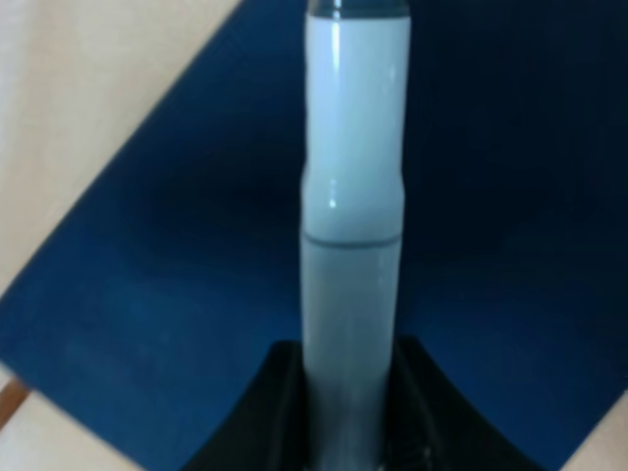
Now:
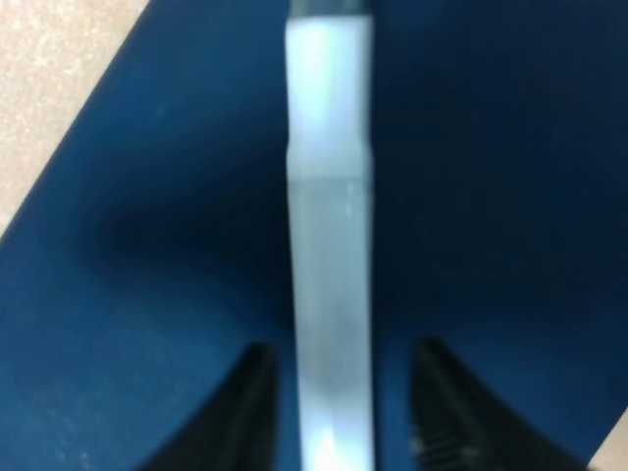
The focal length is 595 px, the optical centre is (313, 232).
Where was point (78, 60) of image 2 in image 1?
out of view
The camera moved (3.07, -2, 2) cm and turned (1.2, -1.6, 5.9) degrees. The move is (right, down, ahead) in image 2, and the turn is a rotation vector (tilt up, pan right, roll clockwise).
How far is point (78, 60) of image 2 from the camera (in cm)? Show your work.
Same point in image 1: out of view, so can't triangulate
Depth ≈ 14.9 cm
